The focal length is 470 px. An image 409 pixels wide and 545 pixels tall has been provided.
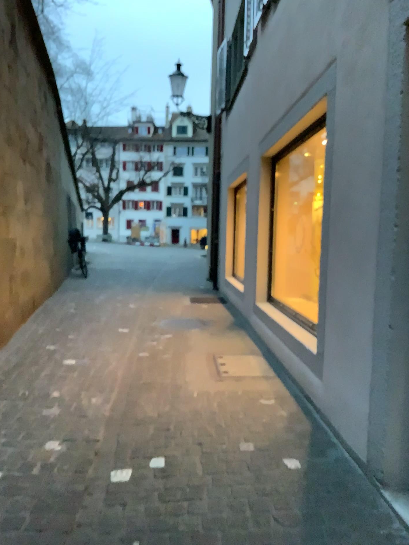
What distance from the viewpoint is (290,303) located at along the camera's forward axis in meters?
4.62

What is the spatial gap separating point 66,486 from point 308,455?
1225mm

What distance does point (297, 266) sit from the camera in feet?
14.7

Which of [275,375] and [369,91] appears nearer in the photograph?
[369,91]

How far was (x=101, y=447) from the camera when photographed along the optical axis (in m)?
2.61

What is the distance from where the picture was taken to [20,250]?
497cm

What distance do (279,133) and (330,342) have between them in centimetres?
221

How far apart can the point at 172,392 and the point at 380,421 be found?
165 centimetres

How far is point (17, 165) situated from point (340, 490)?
4.36 metres

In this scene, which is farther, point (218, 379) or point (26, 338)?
point (26, 338)

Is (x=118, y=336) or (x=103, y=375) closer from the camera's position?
(x=103, y=375)

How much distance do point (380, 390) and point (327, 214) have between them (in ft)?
3.68

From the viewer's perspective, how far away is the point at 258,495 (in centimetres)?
214

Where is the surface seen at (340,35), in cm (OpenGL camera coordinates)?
(78, 135, -266)

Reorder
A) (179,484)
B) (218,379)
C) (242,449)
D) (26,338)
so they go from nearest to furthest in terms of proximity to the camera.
(179,484)
(242,449)
(218,379)
(26,338)

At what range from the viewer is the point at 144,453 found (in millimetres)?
2540

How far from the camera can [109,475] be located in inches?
91.4

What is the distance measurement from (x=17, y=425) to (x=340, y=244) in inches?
86.0

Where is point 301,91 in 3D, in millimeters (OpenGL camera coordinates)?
(735, 1368, -3539)

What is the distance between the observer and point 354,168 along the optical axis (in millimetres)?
2506

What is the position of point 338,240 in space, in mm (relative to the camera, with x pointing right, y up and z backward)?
(772, 186, -2700)

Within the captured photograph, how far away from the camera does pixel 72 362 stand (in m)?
4.05

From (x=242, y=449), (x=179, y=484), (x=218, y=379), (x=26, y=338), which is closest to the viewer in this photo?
(x=179, y=484)
